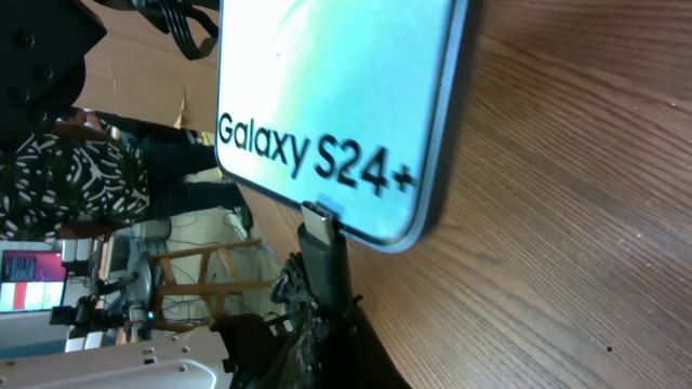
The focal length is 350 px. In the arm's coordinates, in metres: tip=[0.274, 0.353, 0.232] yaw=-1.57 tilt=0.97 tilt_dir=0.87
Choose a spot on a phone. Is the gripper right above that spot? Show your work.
Phone: pixel (344, 70)
Spot straight below the gripper: (591, 271)
Error right in the image ~ 0.026 m, after correcting for the viewing angle (in raw pixels, the point is left of the landing spot)
Error up in the image ~ 0.055 m
Image right, in the arm's axes = (cos(yaw), sin(yaw)) = (cos(-1.57), sin(-1.57)) = (0.001, -1.000)
Image up, in the arm's axes = (-sin(yaw), cos(yaw)) = (1.000, 0.001)
Move = error right * image right + error up * image up = 0.026 * (0.001, -1.000) + 0.055 * (1.000, 0.001) = (0.055, -0.026) m
New position = tip + move = (0.274, 0.353) + (0.055, -0.026) = (0.329, 0.327) m
Distance to move = sqrt(0.055**2 + (-0.026)**2) = 0.061 m
Lined up (within 0.02 m)? 0.061 >= 0.02, so no
